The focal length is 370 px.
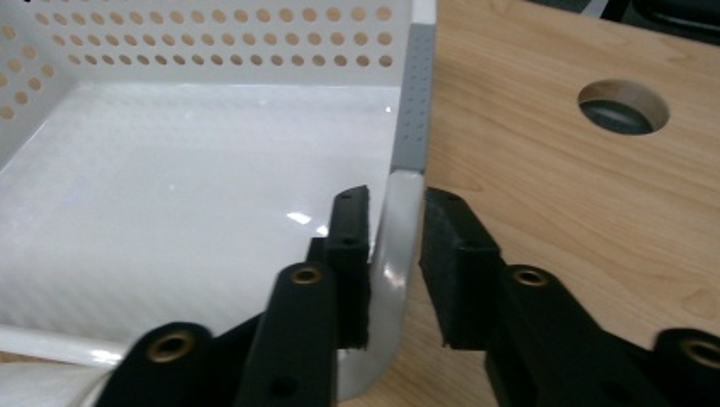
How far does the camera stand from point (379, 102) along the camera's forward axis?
9.60 inches

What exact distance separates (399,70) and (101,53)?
213 millimetres

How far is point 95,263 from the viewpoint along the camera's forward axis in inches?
7.86

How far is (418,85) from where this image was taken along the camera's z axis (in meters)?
0.128

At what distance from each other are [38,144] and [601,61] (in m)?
0.393

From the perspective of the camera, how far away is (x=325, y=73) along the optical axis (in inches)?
9.83

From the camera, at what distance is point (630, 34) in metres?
0.262

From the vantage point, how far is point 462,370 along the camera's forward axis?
15.4 cm

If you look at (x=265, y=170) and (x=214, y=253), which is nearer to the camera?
(x=214, y=253)

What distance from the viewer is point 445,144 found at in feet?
0.728

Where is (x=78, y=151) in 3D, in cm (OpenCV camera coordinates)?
(-18.9, -3.6, 24.7)

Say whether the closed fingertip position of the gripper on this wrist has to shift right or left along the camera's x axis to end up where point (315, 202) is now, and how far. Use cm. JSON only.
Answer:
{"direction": "left", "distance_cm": 3.3}

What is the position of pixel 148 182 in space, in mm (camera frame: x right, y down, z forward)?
(-130, -14, 228)

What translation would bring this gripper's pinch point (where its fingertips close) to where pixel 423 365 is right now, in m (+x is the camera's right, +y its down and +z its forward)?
(0.019, 0.061, 0.044)

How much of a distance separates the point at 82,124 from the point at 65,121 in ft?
0.043

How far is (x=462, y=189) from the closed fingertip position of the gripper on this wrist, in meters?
0.104

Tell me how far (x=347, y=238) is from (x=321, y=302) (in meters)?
0.018

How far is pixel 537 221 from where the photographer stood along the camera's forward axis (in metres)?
0.188

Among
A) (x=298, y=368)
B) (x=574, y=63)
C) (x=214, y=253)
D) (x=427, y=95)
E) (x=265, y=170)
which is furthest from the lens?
(x=574, y=63)

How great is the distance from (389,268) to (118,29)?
26.5cm

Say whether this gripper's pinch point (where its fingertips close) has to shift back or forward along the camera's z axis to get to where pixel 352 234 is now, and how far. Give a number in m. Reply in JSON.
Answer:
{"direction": "back", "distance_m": 0.033}

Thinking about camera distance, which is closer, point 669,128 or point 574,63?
point 669,128

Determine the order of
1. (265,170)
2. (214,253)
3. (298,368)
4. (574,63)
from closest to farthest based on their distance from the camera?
(298,368), (214,253), (265,170), (574,63)

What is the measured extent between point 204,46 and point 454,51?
0.176 metres

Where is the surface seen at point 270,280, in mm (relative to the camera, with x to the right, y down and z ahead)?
(-44, 38, 184)

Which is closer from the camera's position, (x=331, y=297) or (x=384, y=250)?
(x=331, y=297)

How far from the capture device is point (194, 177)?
22.6 centimetres
